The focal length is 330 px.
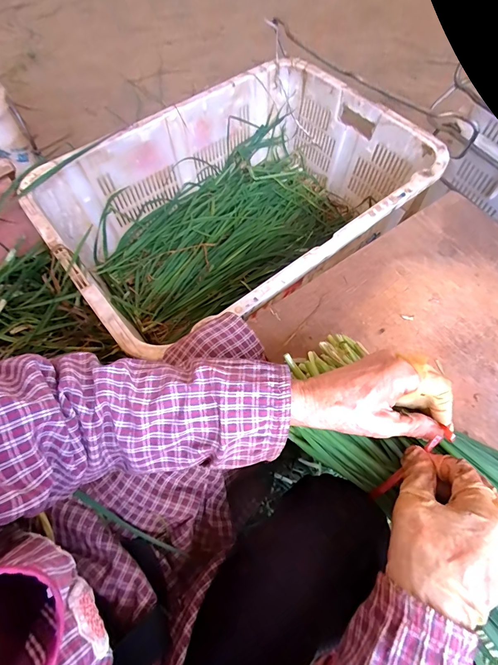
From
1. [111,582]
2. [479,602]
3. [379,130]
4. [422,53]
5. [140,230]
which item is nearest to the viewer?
[479,602]

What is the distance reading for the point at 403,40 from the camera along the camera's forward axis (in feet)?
4.49

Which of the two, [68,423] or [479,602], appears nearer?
[479,602]

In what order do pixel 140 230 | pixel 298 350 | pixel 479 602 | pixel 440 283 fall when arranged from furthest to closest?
1. pixel 140 230
2. pixel 440 283
3. pixel 298 350
4. pixel 479 602

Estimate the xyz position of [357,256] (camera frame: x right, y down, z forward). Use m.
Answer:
(0.159, -0.111, 0.478)

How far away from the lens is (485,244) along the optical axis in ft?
1.61

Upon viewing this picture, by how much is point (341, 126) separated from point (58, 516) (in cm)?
86.9

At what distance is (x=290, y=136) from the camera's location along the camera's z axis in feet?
2.78

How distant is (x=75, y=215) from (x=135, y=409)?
0.56 m

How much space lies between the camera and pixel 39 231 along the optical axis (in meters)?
0.53

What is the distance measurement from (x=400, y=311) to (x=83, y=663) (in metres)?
0.45

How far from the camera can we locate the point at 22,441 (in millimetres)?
218

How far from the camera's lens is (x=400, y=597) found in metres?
0.20

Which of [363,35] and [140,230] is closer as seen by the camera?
[140,230]

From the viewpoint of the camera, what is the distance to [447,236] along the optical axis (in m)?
0.49

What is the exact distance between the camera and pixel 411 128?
24.62 inches

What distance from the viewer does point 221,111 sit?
0.72 m

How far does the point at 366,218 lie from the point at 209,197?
1.351 feet

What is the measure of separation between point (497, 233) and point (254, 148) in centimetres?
59.4

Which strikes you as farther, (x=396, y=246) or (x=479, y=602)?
(x=396, y=246)

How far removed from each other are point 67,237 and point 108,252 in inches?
5.07

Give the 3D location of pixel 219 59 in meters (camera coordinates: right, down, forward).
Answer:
(-0.119, -1.114, 1.336)

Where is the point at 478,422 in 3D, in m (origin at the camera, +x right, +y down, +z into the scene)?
(0.265, 0.103, 0.378)
